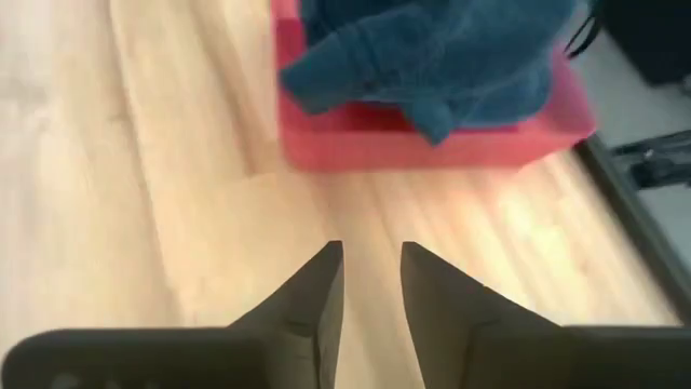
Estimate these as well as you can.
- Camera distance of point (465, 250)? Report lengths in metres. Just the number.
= 0.29
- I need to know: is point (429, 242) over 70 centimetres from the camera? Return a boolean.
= false
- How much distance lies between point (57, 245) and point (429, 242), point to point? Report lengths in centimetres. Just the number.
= 26
